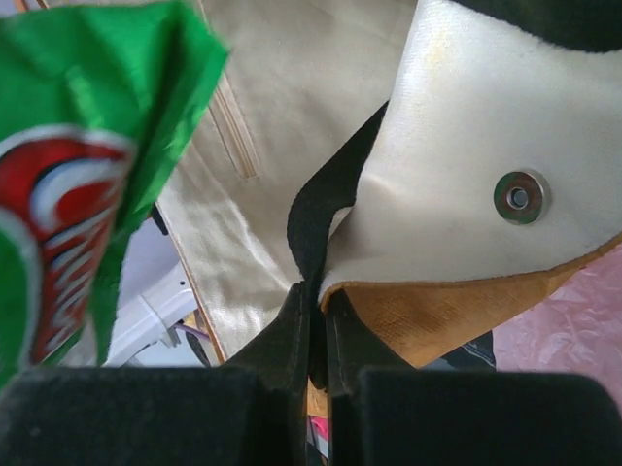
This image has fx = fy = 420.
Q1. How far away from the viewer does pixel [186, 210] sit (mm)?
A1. 277 millimeters.

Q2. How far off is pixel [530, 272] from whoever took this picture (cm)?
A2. 10.9 centimeters.

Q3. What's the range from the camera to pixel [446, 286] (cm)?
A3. 11.8 centimeters.

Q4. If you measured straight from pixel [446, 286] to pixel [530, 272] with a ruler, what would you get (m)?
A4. 0.022 meters.

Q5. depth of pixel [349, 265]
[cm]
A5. 12.4 centimeters.

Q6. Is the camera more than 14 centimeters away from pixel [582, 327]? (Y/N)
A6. Y.

